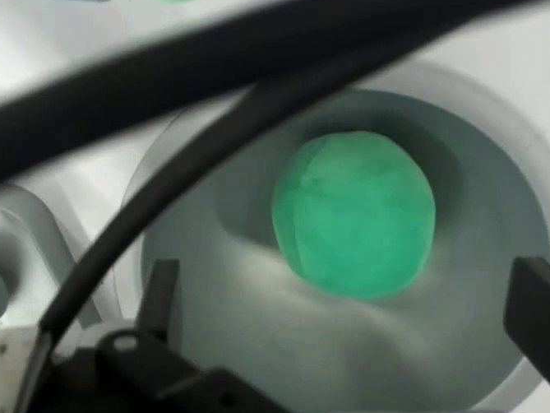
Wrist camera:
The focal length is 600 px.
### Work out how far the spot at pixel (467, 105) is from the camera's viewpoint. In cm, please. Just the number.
19.2

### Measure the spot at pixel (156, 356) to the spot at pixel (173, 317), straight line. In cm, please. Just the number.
1.9

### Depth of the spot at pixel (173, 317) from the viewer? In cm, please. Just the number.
12.9

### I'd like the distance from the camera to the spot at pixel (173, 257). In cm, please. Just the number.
21.8

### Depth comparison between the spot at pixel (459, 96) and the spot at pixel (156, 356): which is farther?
spot at pixel (459, 96)

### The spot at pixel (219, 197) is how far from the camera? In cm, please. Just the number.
21.7

